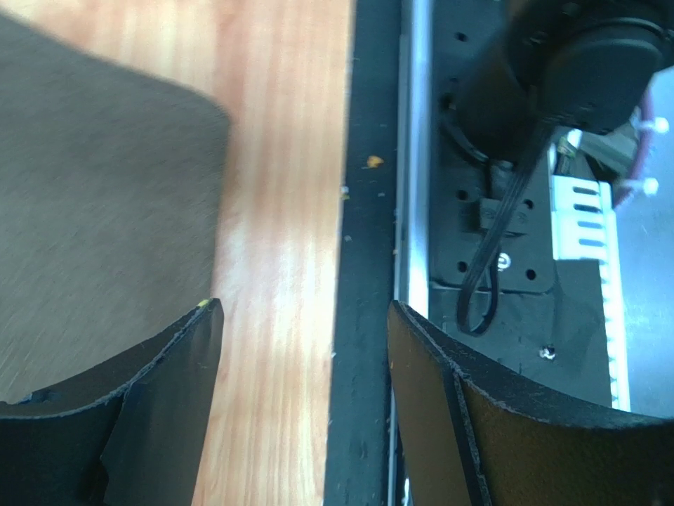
Prompt: As seen in the photo, which lies farther from the camera: pixel (432, 359) or pixel (336, 53)? Tell me briefly.
Response: That would be pixel (336, 53).

Prompt: Can you tell me whether pixel (194, 43) or pixel (33, 351) is closer to the camera? Tell me briefly.
Response: The nearer one is pixel (33, 351).

Prompt: Tell me the distance from the viewpoint to pixel (129, 102). I need it in centimeters. Tell me briefly.
Response: 23.3 centimetres, roughly.

Prompt: What's the camera depth reading for pixel (134, 415)? I need it in centimeters. Tell me briefly.
Response: I'd estimate 7.2 centimetres.

Prompt: Please report the distance between the lens and pixel (312, 235). I need it in centimeters. Tell me briefly.
Response: The depth is 24.2 centimetres.

Prompt: For the log: distance between pixel (336, 53) and pixel (194, 43)? I need it in centimeters. Tell me briefly.
Response: About 8.2 centimetres, straight-line.

Prompt: I want to know how far pixel (312, 235) is from pixel (134, 415). I need it in centimeters. Tell me briefly.
Response: Looks like 17.4 centimetres.

